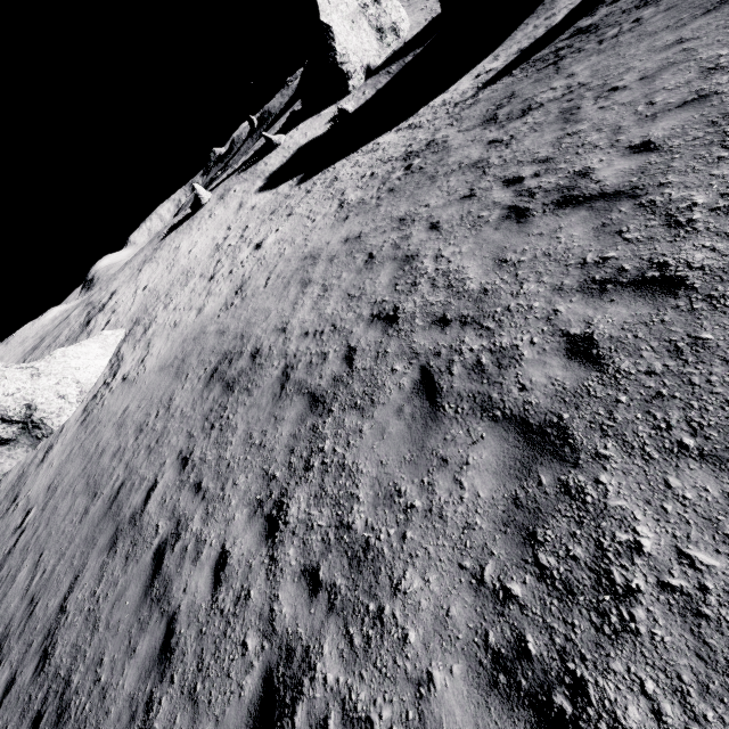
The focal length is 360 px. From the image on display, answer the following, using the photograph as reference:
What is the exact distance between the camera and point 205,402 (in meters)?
10.0

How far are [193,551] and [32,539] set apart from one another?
29.5ft

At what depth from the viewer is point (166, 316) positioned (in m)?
19.4

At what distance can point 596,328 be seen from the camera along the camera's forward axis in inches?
162

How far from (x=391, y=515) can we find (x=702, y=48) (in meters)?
9.78

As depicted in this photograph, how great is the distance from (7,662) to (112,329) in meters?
19.1

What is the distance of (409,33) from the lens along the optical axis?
3778 centimetres

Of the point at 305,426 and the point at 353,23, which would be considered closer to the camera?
the point at 305,426

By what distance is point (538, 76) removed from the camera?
12555 millimetres

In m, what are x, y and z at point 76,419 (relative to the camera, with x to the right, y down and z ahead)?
(-12.74, 2.45, 16.14)

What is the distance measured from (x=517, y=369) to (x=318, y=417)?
348 centimetres

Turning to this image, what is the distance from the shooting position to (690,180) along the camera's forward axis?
4637 mm

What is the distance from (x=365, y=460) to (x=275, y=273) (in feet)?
37.2

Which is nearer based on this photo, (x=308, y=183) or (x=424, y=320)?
(x=424, y=320)

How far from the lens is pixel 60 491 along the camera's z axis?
1223 centimetres

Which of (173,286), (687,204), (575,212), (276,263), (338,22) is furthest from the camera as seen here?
(338,22)

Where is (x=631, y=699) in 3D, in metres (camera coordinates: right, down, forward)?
(1.66, 2.09, 2.27)

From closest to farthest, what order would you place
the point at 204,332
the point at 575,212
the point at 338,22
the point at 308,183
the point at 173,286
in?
1. the point at 575,212
2. the point at 204,332
3. the point at 173,286
4. the point at 308,183
5. the point at 338,22

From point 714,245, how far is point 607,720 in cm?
437

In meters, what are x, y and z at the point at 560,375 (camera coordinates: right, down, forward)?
(2.17, 0.12, 4.02)

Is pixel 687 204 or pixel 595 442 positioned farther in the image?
pixel 687 204

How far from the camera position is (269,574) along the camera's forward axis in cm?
482

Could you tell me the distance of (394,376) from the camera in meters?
5.87
